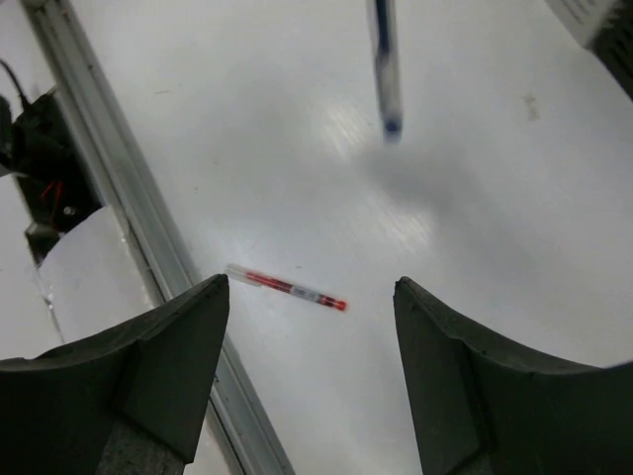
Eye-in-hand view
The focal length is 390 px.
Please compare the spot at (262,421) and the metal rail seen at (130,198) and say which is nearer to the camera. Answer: The spot at (262,421)
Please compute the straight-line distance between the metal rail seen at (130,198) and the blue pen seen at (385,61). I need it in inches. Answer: 13.8 inches
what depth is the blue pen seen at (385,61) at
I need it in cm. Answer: 41.0 centimeters
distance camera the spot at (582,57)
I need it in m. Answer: 0.356 meters
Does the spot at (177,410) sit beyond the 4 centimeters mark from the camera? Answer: Yep
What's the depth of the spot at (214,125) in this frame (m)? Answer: 0.464 meters
